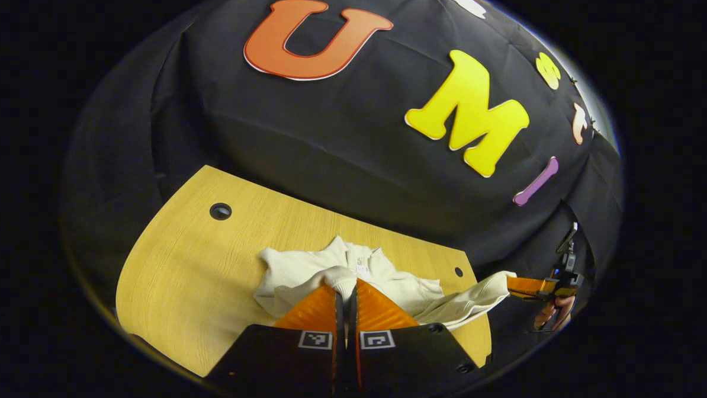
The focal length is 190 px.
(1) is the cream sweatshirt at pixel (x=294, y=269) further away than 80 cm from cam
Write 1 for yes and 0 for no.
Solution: 0
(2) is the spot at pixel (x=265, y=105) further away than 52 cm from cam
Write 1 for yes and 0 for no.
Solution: 0
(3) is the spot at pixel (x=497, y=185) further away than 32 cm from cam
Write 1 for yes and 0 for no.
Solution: 1
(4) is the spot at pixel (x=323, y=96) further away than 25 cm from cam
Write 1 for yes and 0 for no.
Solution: 1
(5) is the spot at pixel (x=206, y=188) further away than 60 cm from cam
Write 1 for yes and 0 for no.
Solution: 0
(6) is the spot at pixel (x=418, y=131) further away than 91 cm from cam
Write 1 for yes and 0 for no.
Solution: 0
